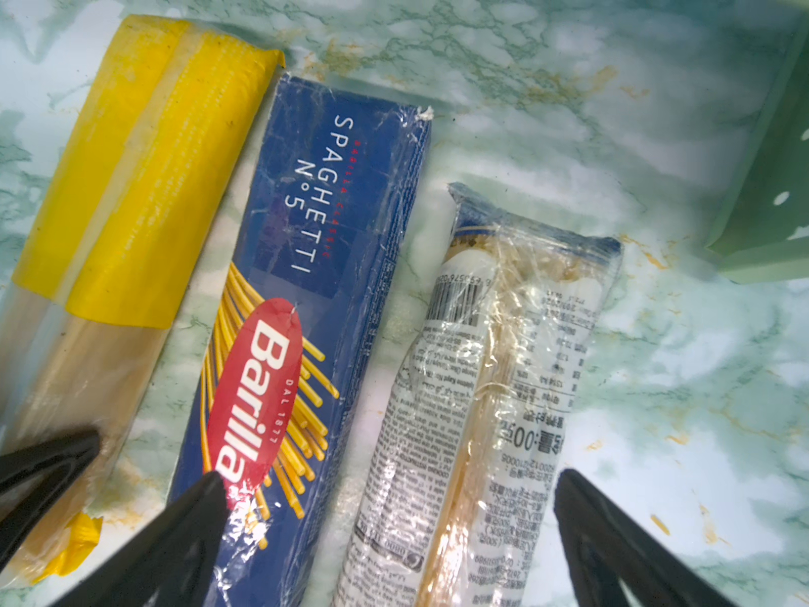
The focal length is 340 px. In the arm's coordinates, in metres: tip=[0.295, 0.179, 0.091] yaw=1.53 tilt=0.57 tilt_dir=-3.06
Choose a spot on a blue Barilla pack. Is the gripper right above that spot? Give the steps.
Blue Barilla pack: at (336, 175)
Where the gripper would land: (387, 436)
Offset right in the picture: about -0.022 m
Offset up in the picture: about 0.106 m
Picture right, in the arm's axes = (cos(yaw), sin(yaw)) = (cos(1.53), sin(1.53)) = (0.041, 0.999)
Picture up, in the arm's axes = (-sin(yaw), cos(yaw)) = (-0.999, 0.041)
Move = offset right * picture right + offset up * picture up = -0.022 * (0.041, 0.999) + 0.106 * (-0.999, 0.041) = (-0.107, -0.018) m
Goal = tip + move = (0.295, 0.179) + (-0.107, -0.018) = (0.188, 0.161) m
Length of the move = sqrt((-0.107)^2 + (-0.018)^2) = 0.109 m
Lined up (within 0.02 m)? 0.109 >= 0.02, so no
